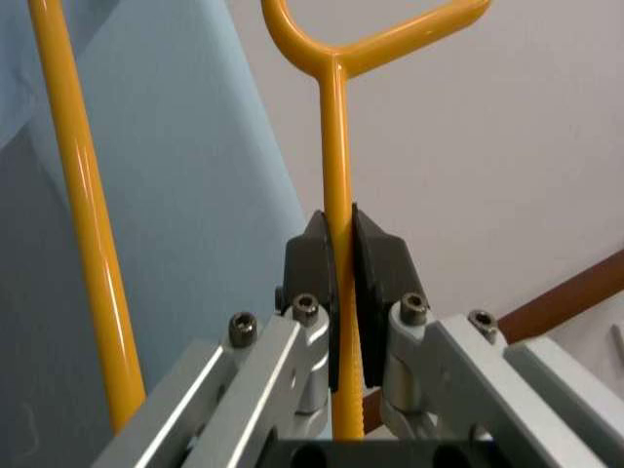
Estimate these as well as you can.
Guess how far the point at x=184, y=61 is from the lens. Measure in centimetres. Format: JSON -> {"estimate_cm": 56.7}
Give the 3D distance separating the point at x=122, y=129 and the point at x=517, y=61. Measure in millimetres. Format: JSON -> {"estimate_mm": 741}
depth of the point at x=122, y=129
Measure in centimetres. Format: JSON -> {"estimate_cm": 57.3}
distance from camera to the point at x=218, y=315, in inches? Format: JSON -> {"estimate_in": 22.8}
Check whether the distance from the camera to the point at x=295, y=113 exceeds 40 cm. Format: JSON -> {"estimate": true}
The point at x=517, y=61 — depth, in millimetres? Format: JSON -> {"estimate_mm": 592}
